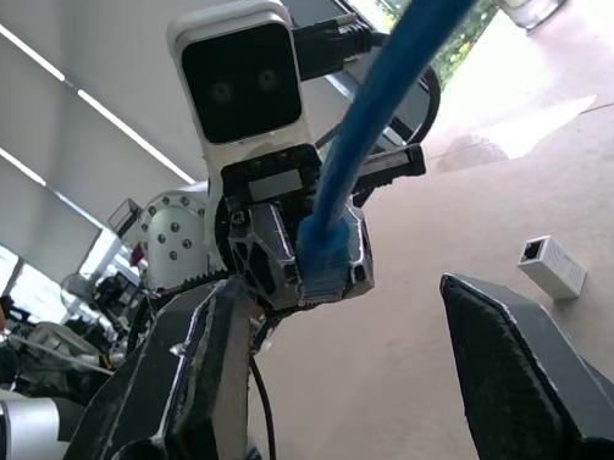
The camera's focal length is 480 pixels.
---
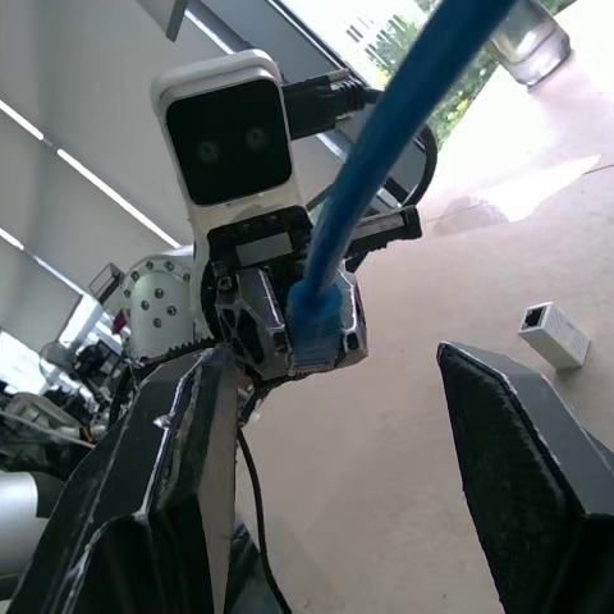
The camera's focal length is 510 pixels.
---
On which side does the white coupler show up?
Right.
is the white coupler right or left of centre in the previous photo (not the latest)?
Right.
